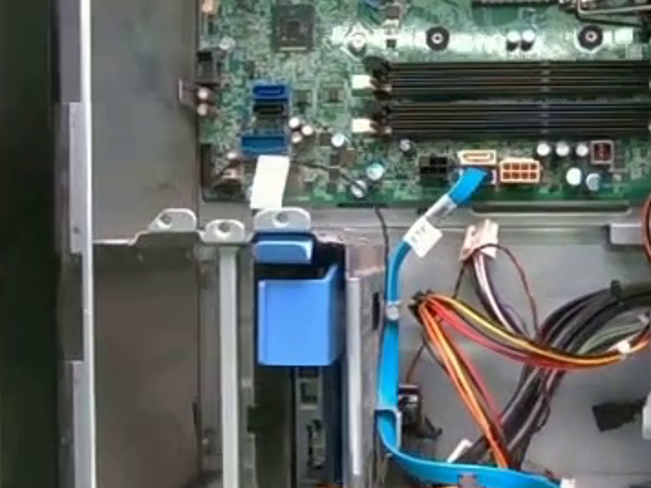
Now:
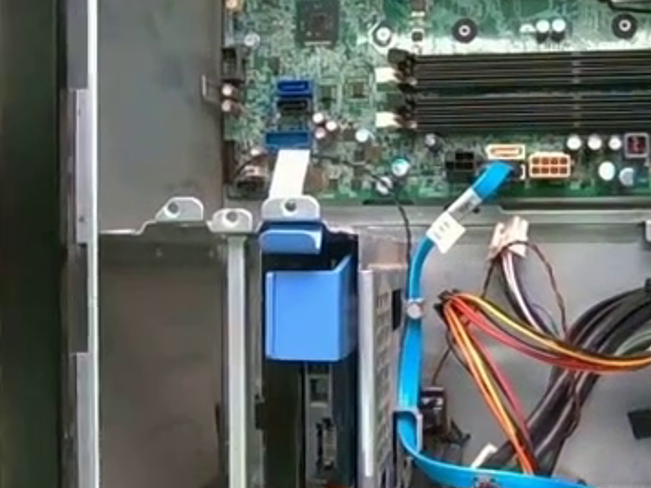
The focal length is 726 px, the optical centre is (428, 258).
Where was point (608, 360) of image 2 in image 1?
[576, 359]
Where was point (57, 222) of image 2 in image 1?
[51, 232]
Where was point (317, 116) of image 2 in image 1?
[293, 120]
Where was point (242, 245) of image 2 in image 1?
[234, 255]
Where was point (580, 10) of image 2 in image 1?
[548, 20]
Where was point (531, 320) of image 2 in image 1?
[503, 320]
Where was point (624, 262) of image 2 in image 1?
[590, 263]
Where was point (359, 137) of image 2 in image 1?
[335, 142]
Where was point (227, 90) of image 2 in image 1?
[203, 94]
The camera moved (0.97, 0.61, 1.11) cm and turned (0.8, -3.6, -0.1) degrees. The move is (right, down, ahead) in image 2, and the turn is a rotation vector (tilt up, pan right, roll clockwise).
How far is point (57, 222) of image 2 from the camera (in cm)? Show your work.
Match in image 1: (51, 232)
Lens distortion: small
Without the rotation = (51, 232) rotated by (-0.8, 3.6, 0.1) degrees = (107, 242)
Shift in x = 107 - 57 = 50 px
Pixels from centre = 107 - 428 = -321 px
Depth = (focal length × move right - pixels from centre × move ahead) / shift = (726 × 0.97 - (-321) × 1.11) / 50 = (704.22 - (-356.31)) / 50 = 1060.53 / 50 = 21.2 cm
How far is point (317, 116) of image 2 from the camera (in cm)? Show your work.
Match in image 1: (293, 120)
Lens distortion: small
Without the rotation = (293, 120) rotated by (-0.8, 3.6, 0.1) degrees = (340, 132)
Shift in x = 340 - 317 = 23 px
Pixels from centre = 340 - 428 = -88 px
Depth = (focal length × move right - pixels from centre × move ahead) / shift = (726 × 0.97 - (-88) × 1.11) / 23 = (704.22 - (-97.68)) / 23 = 801.9 / 23 = 34.9 cm
